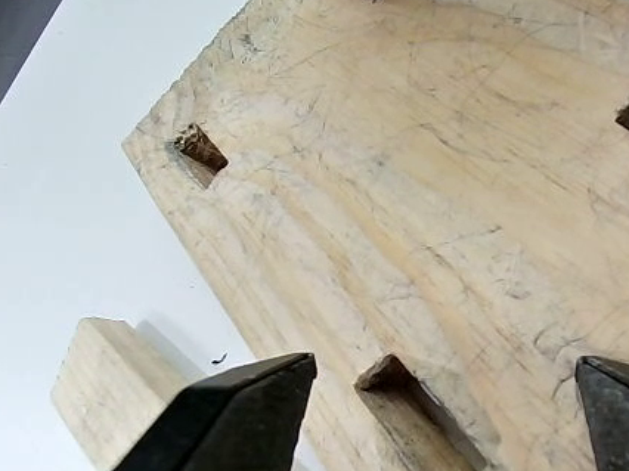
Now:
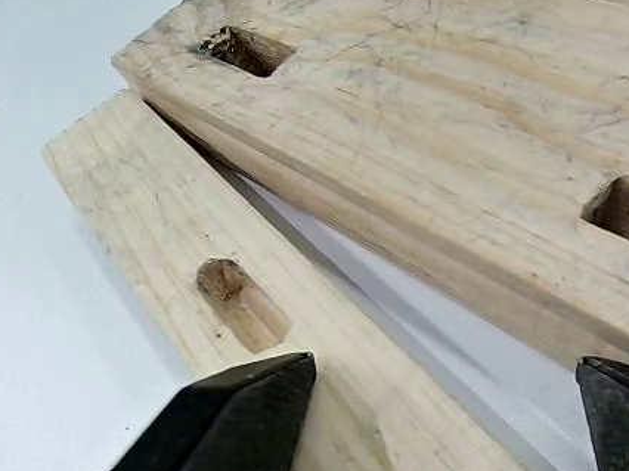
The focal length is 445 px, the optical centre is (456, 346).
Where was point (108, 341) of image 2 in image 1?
hidden
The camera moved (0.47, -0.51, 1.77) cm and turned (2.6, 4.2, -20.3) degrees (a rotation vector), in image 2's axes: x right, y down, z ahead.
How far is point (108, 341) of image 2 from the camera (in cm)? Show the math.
Same point in image 1: hidden, so can't triangulate
Depth ≈ 13.7 cm
